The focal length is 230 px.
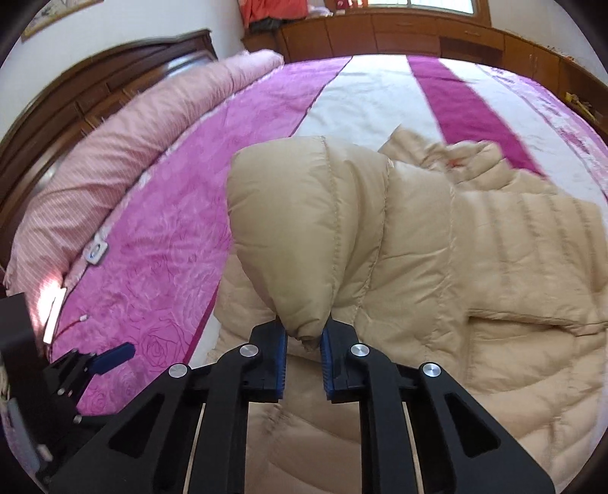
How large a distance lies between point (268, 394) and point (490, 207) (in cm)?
23.5

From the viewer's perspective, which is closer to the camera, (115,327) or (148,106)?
(115,327)

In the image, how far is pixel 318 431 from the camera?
130mm

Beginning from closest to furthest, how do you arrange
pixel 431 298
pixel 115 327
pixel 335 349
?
pixel 335 349, pixel 431 298, pixel 115 327

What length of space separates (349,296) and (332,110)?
45.5 cm

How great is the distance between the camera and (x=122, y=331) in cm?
24.1

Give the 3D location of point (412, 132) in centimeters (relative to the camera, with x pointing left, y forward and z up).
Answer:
(-15.3, 27.1, 16.2)

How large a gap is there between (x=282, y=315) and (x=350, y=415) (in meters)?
0.106

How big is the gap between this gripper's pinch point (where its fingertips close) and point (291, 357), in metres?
0.066

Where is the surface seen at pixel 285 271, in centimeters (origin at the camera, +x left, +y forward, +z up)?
(0.7, 9.7, -1.0)

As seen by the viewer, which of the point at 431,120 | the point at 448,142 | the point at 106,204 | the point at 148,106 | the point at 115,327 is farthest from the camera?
the point at 148,106

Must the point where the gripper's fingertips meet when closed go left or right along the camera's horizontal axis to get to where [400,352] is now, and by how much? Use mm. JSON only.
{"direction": "right", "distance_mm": 64}

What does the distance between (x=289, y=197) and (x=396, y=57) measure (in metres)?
1.271

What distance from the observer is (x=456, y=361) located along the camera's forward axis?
0.131 m

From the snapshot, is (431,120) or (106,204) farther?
(106,204)

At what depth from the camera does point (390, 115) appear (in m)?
0.381

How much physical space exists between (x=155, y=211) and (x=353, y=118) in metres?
0.433

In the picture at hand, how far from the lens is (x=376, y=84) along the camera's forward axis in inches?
20.44

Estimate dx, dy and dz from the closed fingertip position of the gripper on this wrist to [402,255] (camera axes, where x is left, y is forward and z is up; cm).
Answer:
(-6.2, 1.1, 3.2)

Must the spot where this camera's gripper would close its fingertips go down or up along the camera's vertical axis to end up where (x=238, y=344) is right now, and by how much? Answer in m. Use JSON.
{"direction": "down", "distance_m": 0.046}

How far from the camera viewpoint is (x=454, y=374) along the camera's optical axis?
0.126m

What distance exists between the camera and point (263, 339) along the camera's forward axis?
0.283 feet

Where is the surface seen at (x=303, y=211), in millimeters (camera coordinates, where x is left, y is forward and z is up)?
(-1, 100, 16)

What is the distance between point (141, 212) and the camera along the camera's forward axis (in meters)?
0.417

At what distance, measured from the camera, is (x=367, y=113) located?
405mm

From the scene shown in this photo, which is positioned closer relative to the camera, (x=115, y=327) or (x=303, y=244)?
(x=303, y=244)

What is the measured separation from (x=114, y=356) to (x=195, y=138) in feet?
2.051
